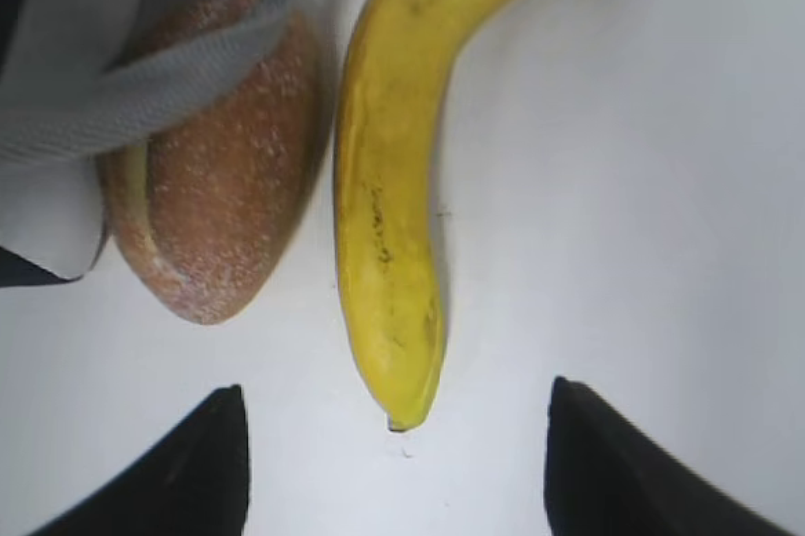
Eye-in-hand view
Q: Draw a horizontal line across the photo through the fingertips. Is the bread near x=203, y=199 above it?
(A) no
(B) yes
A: B
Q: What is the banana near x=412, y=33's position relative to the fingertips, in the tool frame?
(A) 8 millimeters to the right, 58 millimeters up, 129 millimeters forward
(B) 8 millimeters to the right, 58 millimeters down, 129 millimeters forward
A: A
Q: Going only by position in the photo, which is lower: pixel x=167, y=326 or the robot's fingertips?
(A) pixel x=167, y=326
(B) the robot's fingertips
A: B
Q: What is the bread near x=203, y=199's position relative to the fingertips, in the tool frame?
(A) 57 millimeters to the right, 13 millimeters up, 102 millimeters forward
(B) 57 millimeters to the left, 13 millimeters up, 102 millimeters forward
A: B
